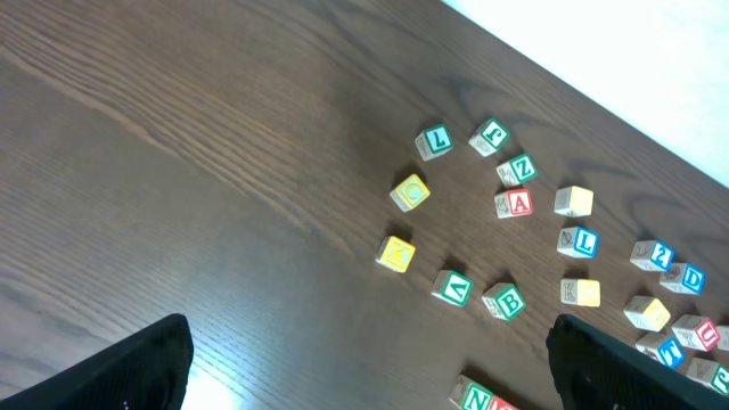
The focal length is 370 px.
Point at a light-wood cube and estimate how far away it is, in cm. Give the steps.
Position in the image: (646, 312)
Endpoints: (635, 327), (658, 300)
Size in pixels = √((658 - 635)² + (327 - 300)²) = 35 px
True size ≈ 4.4 cm
Distance = focal length × true size / size in pixels = 370 × 4.4 / 35 = 46.5 cm
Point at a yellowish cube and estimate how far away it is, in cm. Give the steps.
Position in the image: (573, 201)
Endpoints: (574, 186), (574, 216)
Size in pixels = 216 - 186 = 30 px
True size ≈ 3.8 cm
Distance = focal length × true size / size in pixels = 370 × 3.8 / 30 = 46.9 cm
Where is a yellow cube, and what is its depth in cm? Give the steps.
Position in the image: (395, 252)
Endpoints: (380, 246), (410, 261)
Size in pixels = √((410 - 380)² + (261 - 246)²) = 34 px
True size ≈ 3.6 cm
Distance = focal length × true size / size in pixels = 370 × 3.6 / 34 = 39.2 cm
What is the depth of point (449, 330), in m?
0.428
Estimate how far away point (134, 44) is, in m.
0.410
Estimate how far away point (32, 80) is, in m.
0.385
